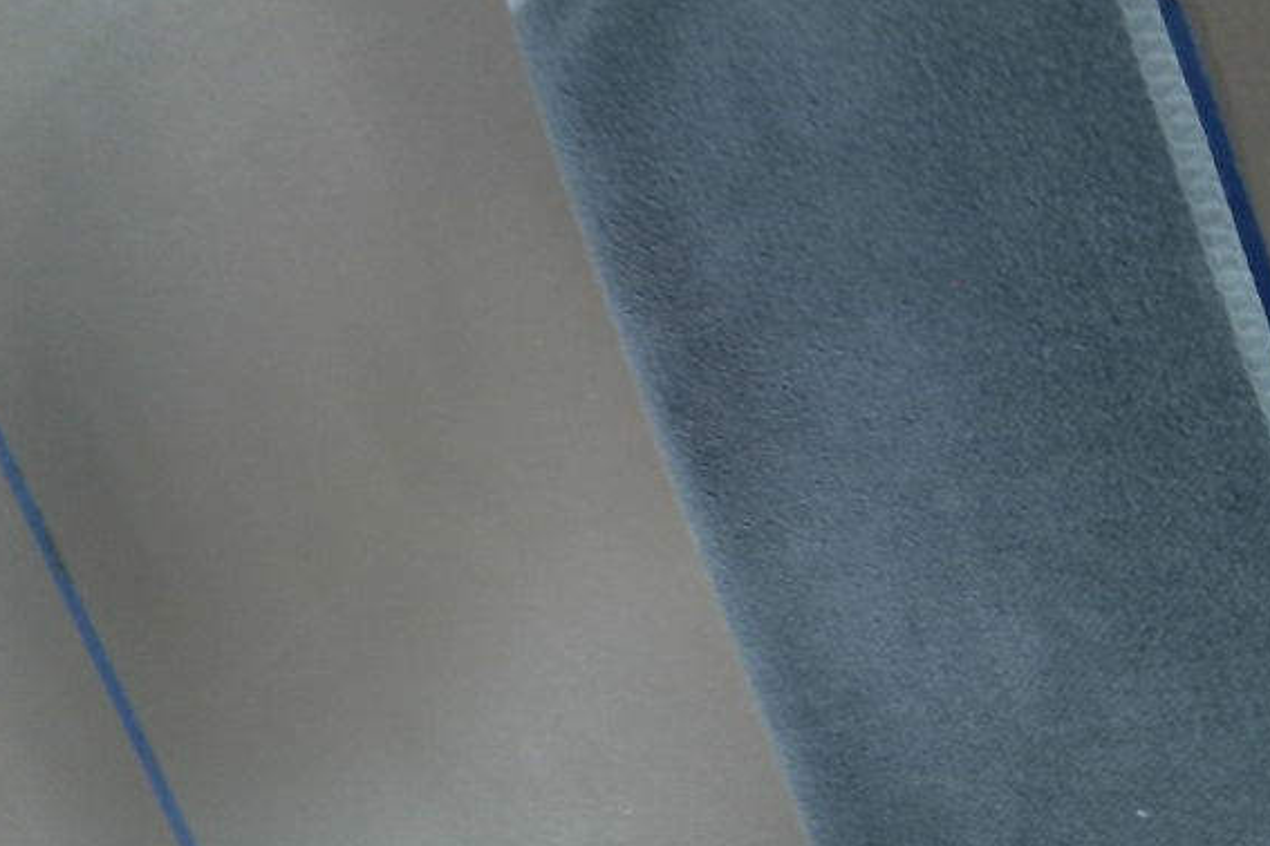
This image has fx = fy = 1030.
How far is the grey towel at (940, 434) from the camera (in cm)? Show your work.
True size ≈ 13.8 cm
Edge pixels: (693, 520), (1264, 322)
Size in the image = √((1264 − 693)² + (520 − 322)²) = 604 px
Distance from the camera = focal length × true size ÷ size in the image = 1030 × 13.8 ÷ 604 = 23.5 cm
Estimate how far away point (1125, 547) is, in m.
0.226
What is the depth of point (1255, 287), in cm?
20.3
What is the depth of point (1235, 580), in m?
0.218
